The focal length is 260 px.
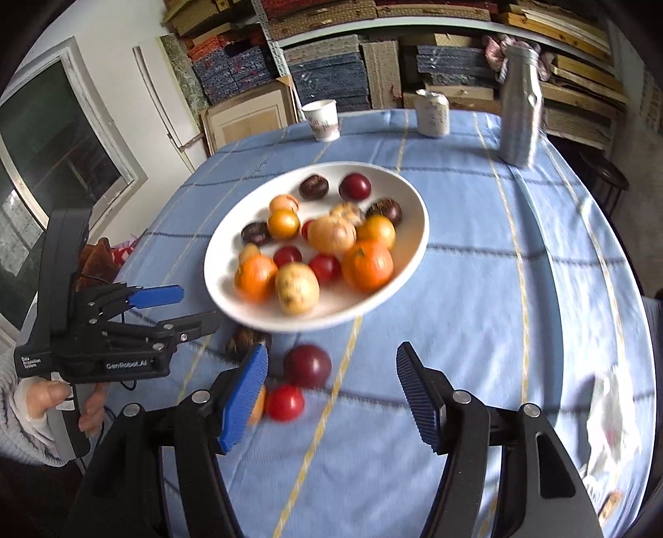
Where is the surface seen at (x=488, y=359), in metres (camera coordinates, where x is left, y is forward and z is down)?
(-0.128, 0.175, 0.064)

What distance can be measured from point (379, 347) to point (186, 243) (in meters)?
0.359

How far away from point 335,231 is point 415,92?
132.7 centimetres

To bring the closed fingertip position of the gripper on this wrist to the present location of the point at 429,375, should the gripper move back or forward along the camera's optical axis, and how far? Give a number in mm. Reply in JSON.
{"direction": "back", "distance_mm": 41}

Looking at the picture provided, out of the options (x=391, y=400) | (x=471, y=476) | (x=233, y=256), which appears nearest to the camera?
(x=471, y=476)

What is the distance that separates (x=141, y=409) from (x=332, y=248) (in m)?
0.188

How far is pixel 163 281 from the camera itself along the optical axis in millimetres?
343

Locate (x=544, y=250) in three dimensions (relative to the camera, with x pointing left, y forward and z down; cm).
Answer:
(-22.8, 20.4, -3.5)

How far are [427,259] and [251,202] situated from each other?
249 millimetres

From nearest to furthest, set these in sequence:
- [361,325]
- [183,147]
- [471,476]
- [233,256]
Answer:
1. [471,476]
2. [361,325]
3. [233,256]
4. [183,147]

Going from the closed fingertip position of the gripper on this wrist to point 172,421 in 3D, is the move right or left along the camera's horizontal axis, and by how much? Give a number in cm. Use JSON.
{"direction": "left", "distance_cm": 5.5}

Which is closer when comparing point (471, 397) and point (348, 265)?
point (471, 397)

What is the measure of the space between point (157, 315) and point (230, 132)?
1392 millimetres

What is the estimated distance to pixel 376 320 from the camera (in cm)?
22.5

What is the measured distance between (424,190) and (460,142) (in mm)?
188

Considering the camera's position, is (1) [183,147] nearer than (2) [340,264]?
No

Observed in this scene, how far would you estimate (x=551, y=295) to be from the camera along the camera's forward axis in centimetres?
17.8

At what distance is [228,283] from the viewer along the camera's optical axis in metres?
0.271

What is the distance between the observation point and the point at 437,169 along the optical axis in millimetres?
341

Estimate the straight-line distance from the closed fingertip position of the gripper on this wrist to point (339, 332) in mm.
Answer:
98

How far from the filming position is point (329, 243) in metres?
0.220

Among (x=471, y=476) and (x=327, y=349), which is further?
(x=327, y=349)

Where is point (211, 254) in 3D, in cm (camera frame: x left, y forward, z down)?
(14.7, 28.3, -3.4)

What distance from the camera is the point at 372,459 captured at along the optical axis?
15.5 cm

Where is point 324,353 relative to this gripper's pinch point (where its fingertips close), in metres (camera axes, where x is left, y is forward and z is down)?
(0.008, 0.063, 0.019)

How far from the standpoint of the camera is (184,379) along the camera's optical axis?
23.2 centimetres

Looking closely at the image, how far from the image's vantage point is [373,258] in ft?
0.672
